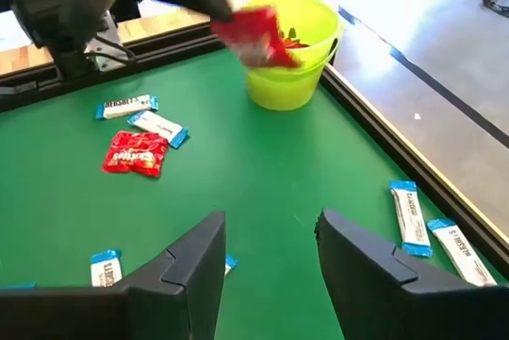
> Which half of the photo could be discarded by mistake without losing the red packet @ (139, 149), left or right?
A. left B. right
B. right
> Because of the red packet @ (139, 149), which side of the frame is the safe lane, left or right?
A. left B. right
B. right
